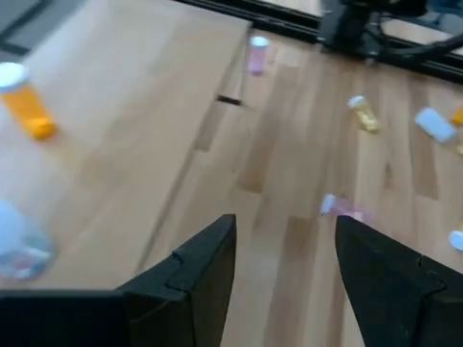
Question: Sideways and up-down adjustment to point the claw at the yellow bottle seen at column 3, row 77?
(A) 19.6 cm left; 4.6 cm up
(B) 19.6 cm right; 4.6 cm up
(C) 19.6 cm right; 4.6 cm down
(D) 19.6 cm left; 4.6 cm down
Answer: A

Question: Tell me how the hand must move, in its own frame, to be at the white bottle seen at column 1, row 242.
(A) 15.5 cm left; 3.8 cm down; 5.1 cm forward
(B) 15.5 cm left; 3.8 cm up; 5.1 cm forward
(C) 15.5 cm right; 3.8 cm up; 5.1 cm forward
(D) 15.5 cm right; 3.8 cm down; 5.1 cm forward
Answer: A

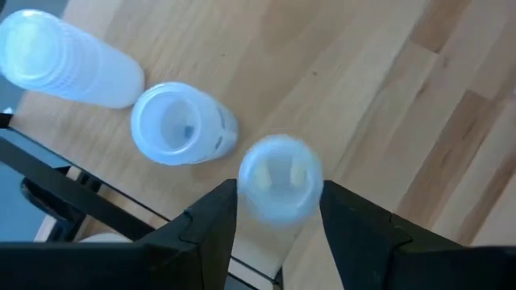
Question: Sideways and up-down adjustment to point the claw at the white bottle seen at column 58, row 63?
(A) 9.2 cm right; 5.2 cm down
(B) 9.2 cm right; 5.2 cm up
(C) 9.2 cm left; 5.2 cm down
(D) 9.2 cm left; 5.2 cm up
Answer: D

